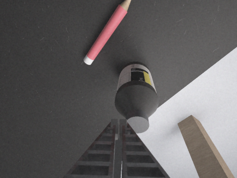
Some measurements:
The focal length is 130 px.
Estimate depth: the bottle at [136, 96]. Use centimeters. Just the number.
17.2
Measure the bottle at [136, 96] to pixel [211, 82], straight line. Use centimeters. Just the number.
132.2
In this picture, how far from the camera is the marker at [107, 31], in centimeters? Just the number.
22.1
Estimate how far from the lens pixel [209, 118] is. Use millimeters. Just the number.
1405
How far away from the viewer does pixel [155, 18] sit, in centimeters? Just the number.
21.9
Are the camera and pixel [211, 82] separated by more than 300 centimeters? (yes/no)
no
